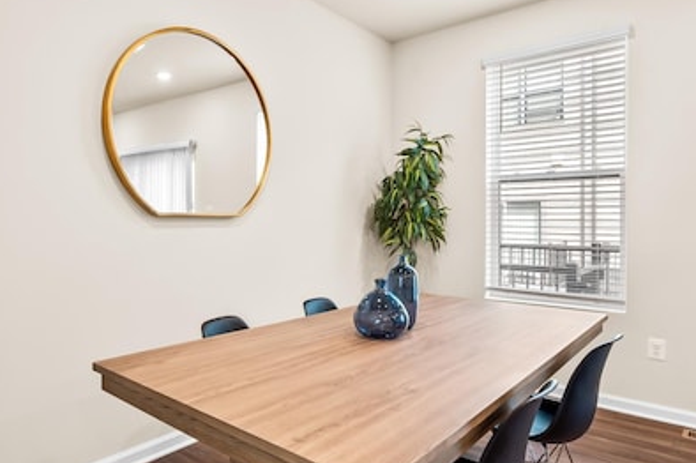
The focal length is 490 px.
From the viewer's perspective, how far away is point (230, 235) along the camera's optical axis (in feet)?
9.49

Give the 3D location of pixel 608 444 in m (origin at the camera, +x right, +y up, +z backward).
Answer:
(1.41, -1.17, -2.77)

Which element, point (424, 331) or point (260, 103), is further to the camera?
point (260, 103)

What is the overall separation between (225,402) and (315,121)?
8.66 feet

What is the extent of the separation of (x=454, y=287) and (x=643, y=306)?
1255 millimetres

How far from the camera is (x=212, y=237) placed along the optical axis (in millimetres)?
2784

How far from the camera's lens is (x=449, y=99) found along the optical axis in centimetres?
403

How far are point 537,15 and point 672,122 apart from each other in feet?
3.78

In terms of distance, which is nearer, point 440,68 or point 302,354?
point 302,354

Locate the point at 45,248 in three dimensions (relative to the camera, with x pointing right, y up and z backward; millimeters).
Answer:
(-1334, -76, -2040)

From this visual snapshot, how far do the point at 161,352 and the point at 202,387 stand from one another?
436mm

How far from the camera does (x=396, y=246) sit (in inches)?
163

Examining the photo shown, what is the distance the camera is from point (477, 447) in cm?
264

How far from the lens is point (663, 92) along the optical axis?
10.6 ft

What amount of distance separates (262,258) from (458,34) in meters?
2.35

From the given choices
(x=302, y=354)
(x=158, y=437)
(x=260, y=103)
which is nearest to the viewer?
(x=302, y=354)

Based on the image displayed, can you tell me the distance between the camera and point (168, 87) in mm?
2586

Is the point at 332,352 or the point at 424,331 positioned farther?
the point at 424,331

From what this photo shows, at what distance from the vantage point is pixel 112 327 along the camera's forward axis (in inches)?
89.6

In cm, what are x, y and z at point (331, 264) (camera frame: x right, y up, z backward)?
(-14, -25, -367)

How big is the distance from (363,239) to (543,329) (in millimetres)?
2055

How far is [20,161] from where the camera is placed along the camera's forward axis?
197 cm

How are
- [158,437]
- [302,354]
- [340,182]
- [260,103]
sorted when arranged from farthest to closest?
[340,182]
[260,103]
[158,437]
[302,354]
